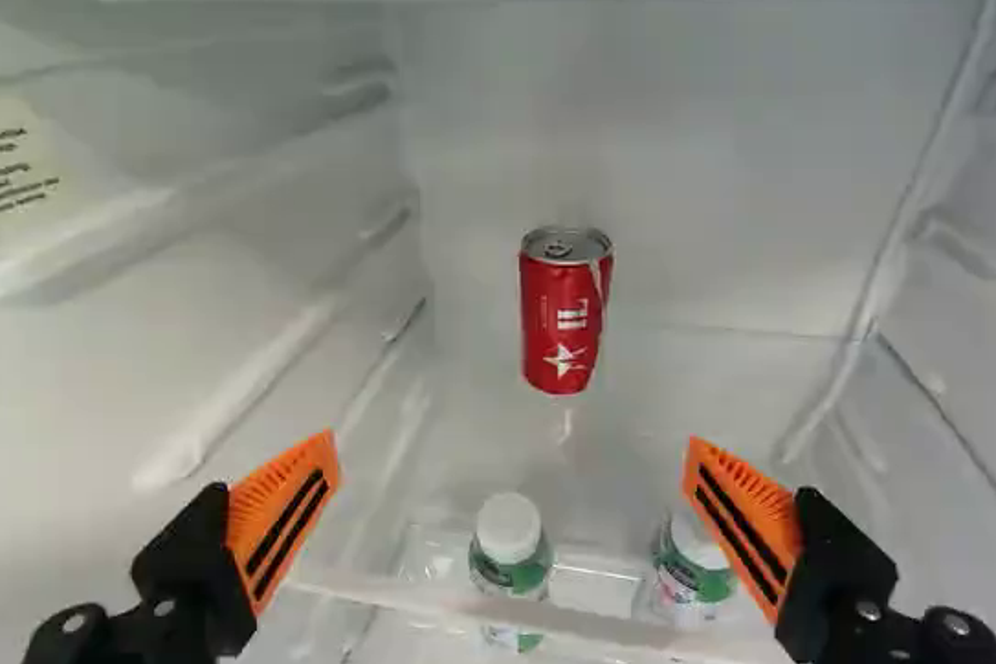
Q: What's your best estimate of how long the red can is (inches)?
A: close to 4.2 inches
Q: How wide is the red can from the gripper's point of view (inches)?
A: 2.0 inches wide.
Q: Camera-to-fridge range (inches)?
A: 8.2 inches from the camera.
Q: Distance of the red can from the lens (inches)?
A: Maybe 9.8 inches.
